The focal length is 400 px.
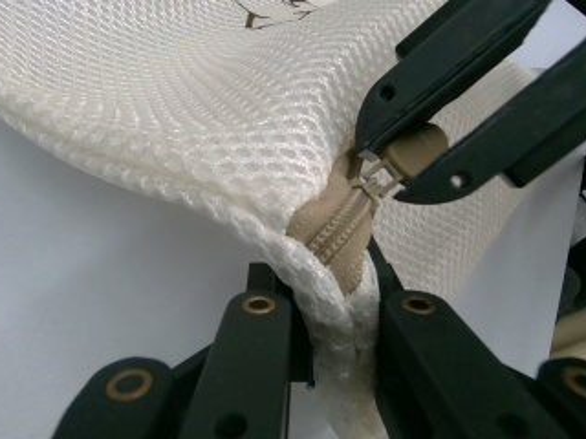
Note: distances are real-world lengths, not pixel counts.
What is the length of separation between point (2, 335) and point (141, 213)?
50 mm

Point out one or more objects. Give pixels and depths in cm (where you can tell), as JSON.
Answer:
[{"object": "bag", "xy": [189, 101]}, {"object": "beige zipper", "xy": [336, 227], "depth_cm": 7.5}]

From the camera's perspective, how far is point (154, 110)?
0.091 metres

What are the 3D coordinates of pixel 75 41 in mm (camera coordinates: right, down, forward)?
(-64, -52, 113)

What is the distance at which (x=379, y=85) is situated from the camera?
0.066m

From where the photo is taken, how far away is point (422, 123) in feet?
0.270

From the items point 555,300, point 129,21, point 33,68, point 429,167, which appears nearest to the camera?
point 429,167

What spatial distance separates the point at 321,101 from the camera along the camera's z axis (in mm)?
83

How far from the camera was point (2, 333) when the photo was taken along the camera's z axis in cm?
9.5

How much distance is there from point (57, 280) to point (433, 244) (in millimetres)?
132

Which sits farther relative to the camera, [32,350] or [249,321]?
[32,350]

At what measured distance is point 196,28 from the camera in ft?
0.529

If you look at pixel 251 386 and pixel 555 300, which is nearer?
pixel 251 386

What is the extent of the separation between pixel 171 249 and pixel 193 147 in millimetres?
55

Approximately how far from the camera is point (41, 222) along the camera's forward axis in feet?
0.366

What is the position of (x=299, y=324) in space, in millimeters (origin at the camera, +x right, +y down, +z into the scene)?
(1, 20, 77)

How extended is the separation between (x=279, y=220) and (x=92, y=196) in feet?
0.256

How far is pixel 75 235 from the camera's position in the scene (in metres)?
0.114
